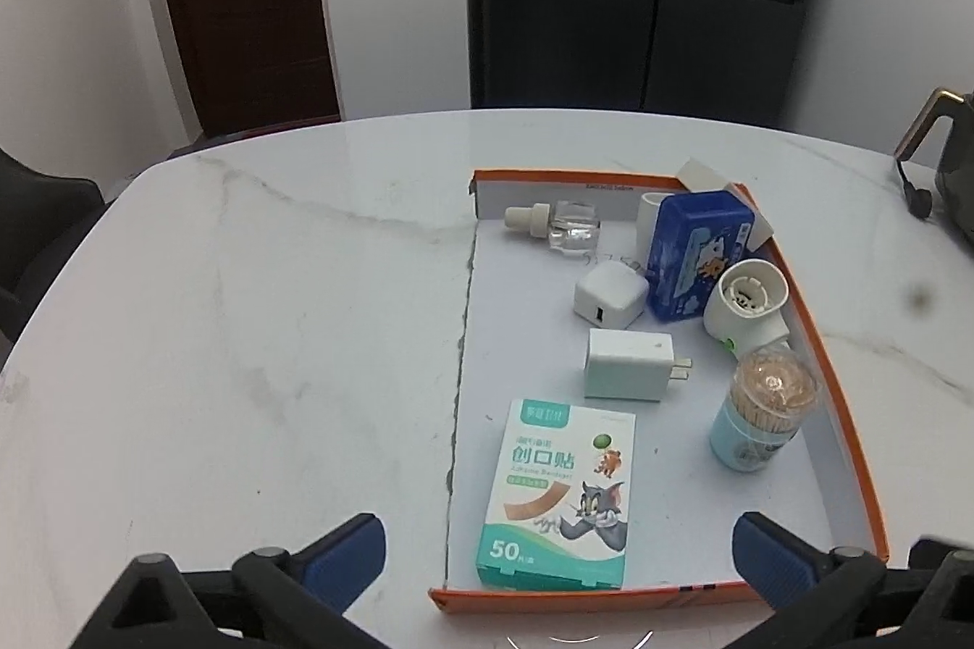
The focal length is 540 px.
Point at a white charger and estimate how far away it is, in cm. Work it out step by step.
Location: (633, 366)
Edges: (636, 399), (640, 331)
Apparent span = √((640 - 636)² + (399 - 331)²) = 68 px
Real span ≈ 4.2 cm
Distance = focal length × real span / apparent span = 540 × 4.2 / 68 = 33.4 cm
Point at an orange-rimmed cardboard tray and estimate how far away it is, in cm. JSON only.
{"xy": [524, 347], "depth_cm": 36.1}
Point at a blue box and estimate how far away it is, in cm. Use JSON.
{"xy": [701, 229], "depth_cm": 31.8}
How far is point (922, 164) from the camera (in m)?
0.852
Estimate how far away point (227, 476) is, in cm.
29.2
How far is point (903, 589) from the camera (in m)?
0.081
